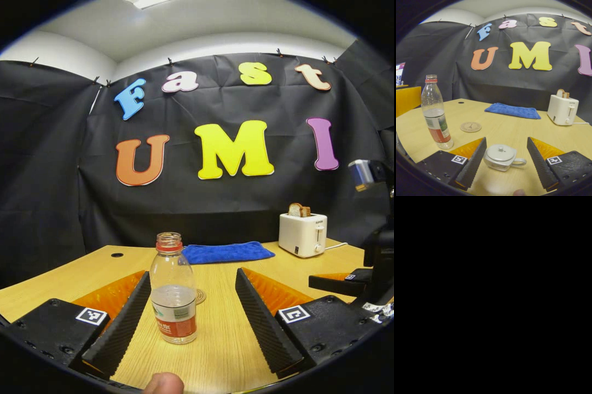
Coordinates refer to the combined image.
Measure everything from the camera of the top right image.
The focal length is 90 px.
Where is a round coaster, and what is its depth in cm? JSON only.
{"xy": [471, 127], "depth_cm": 34.2}
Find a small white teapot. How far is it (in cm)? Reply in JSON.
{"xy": [500, 157], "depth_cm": 13.0}
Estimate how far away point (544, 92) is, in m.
0.643
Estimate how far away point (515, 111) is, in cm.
57.6
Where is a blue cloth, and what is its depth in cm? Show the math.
Location: (513, 110)
Endpoints: (489, 106), (538, 114)
Size in pixels = sqrt((538 - 489)^2 + (114 - 106)^2) = 50 px
Actual size ≈ 33.8 cm
Depth = focal length * actual size / size in pixels = 90 * 33.8 / 50 = 60.8 cm
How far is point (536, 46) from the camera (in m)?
0.570
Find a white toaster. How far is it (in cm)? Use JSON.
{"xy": [562, 109], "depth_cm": 39.5}
